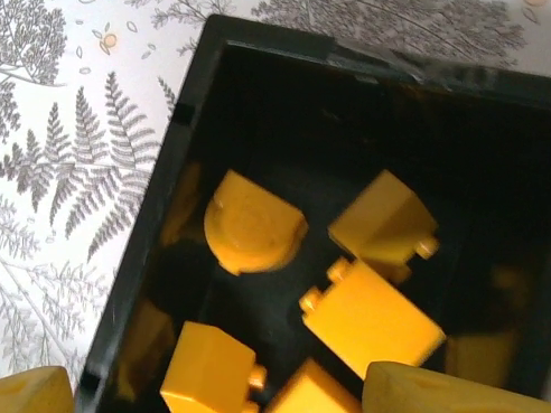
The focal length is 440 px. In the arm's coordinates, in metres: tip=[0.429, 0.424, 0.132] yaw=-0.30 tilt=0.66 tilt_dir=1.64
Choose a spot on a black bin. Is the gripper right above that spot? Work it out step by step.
Black bin: pixel (305, 112)
Going straight down, the gripper lands at: (280, 336)
Offset right in the picture ≈ 0.018 m
Offset up in the picture ≈ 0.087 m
Picture right, in the arm's axes = (cos(yaw), sin(yaw)) = (cos(-0.30), sin(-0.30)) = (0.955, -0.296)
Picture up, in the arm's axes = (-sin(yaw), cos(yaw)) = (0.296, 0.955)
Move = offset right × picture right + offset up × picture up = 0.018 × (0.955, -0.296) + 0.087 × (0.296, 0.955) = (0.043, 0.078) m
Goal = tip + move = (0.429, 0.424) + (0.043, 0.078) = (0.472, 0.502) m
Length of the move = √(0.043² + 0.078²) = 0.089 m
Lined up (within 0.02 m)? 0.089 ≥ 0.02, so no
